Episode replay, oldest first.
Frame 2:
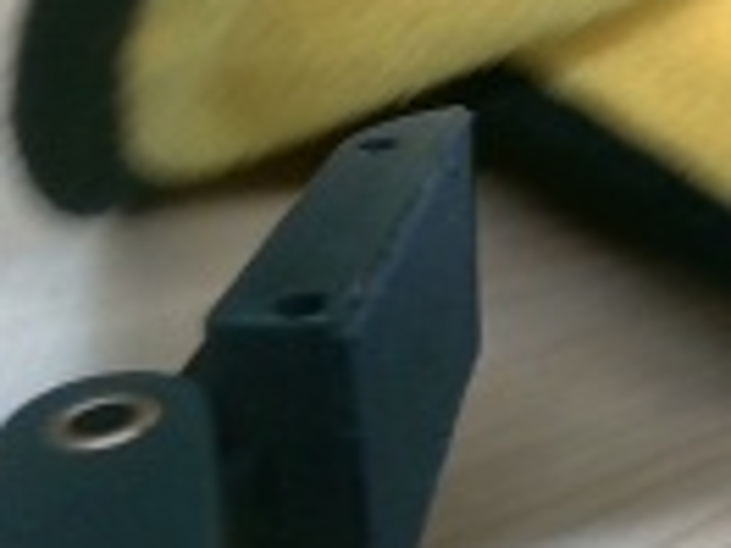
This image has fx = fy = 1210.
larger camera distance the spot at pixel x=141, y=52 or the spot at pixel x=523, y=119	the spot at pixel x=523, y=119
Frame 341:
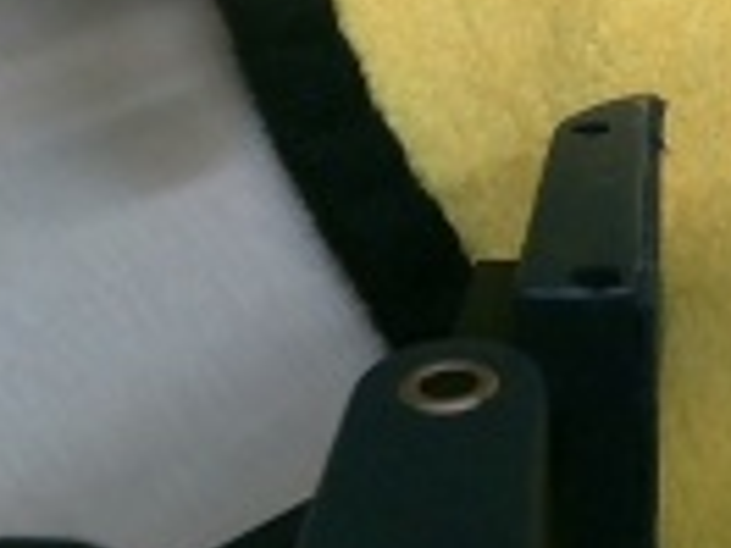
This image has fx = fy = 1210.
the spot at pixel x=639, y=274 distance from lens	7.5 cm
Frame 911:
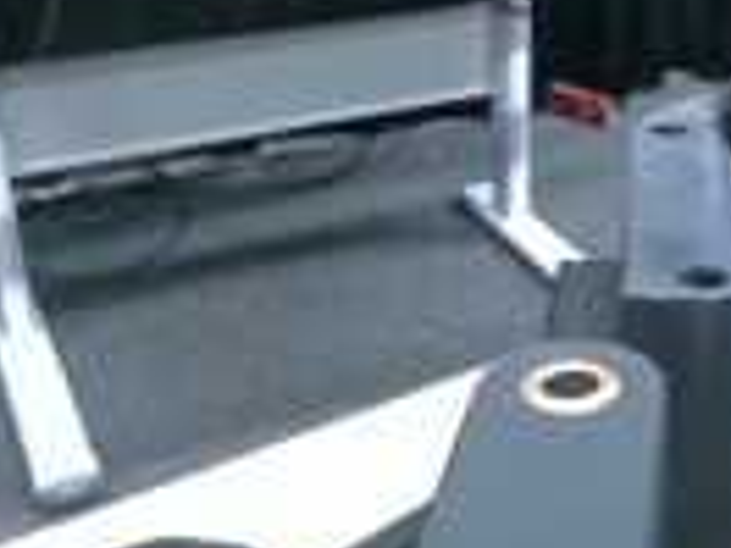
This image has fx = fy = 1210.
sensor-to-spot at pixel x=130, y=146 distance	174.5 cm
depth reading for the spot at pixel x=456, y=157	223.5 cm
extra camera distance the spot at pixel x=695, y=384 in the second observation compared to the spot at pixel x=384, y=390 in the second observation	2.1 cm
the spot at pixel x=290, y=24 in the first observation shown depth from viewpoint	14.3 cm
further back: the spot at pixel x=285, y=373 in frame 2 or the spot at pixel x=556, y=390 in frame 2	the spot at pixel x=556, y=390 in frame 2
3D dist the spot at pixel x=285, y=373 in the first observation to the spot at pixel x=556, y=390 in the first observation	9.3 cm
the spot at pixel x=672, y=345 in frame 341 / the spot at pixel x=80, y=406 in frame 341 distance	5.2 cm
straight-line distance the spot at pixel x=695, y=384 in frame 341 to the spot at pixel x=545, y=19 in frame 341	3.7 cm
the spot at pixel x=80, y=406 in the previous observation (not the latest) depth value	11.4 cm
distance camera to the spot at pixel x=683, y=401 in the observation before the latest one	9.3 cm
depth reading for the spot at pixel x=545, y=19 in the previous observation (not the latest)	11.0 cm
